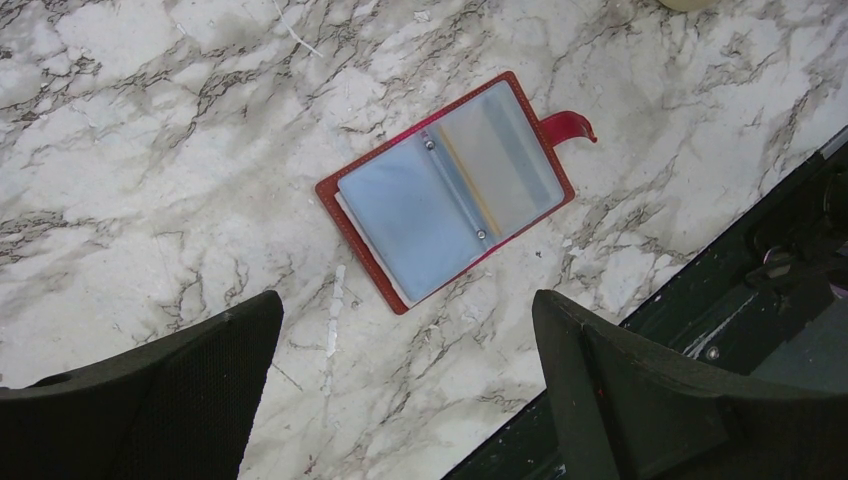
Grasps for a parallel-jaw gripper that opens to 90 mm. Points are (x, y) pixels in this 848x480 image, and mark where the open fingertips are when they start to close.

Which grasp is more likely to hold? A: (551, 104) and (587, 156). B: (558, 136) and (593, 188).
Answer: A

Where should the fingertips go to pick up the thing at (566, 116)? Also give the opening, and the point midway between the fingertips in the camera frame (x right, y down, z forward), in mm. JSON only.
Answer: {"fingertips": [[553, 145], [586, 111]], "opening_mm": 35, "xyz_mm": [101, -83, 307]}

